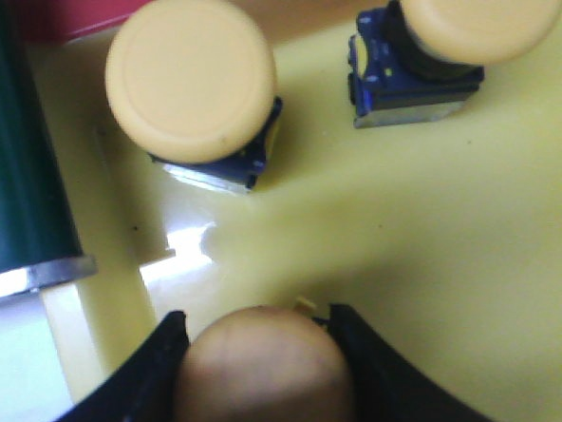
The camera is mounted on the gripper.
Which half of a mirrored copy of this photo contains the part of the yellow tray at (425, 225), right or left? left
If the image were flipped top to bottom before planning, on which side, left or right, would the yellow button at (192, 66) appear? left
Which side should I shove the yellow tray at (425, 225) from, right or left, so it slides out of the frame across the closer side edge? left
